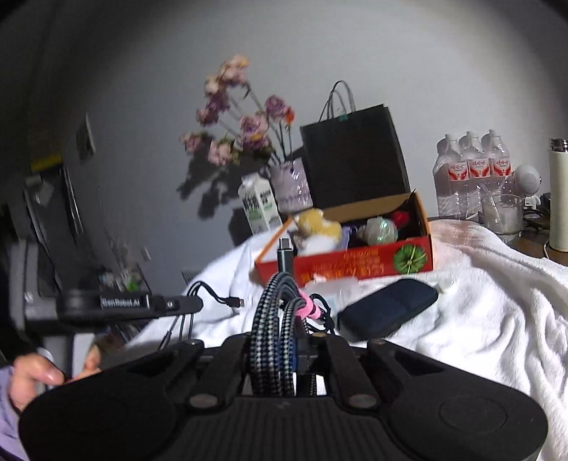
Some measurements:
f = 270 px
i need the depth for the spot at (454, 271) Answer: About 357 mm
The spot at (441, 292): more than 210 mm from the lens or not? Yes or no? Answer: Yes
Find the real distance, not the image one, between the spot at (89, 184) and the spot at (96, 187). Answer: About 154 mm
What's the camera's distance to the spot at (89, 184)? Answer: About 1798 mm
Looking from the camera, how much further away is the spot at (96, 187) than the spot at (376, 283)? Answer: About 1312 mm
